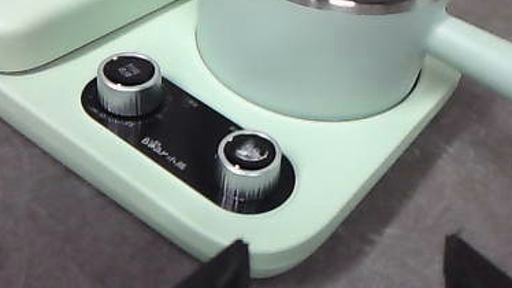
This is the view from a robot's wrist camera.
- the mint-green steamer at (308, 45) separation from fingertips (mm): 221
